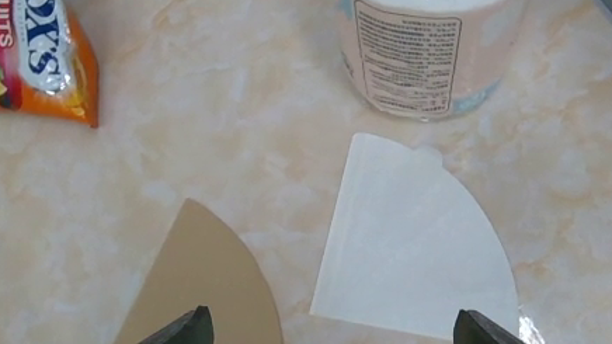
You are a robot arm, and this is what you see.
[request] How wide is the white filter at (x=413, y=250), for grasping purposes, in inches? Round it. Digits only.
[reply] 4
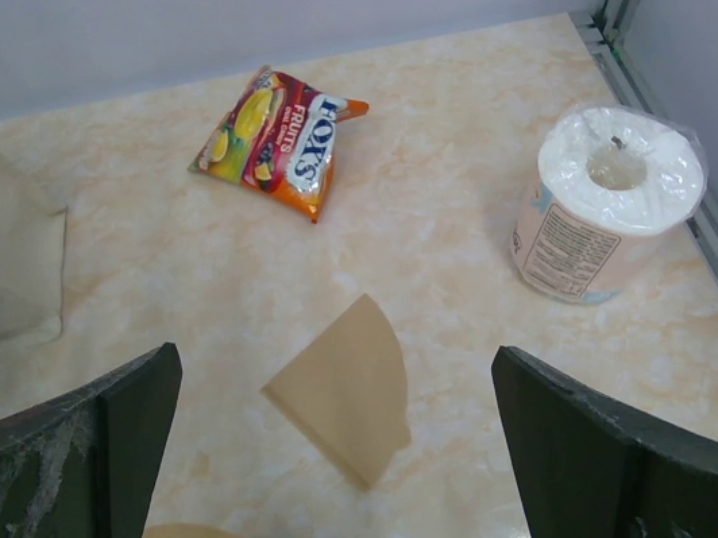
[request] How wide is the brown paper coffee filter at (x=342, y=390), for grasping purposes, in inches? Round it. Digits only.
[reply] 4
